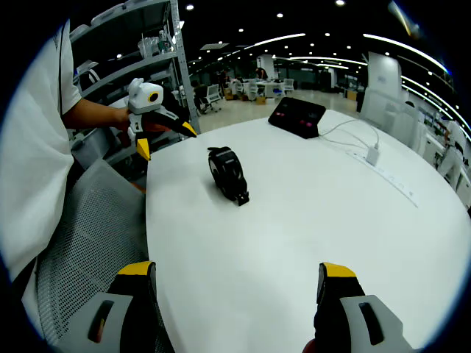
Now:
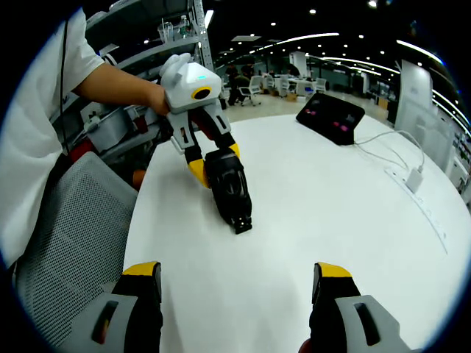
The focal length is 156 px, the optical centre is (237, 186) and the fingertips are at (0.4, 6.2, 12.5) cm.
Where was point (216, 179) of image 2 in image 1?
[222, 166]
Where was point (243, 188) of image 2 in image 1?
[240, 173]
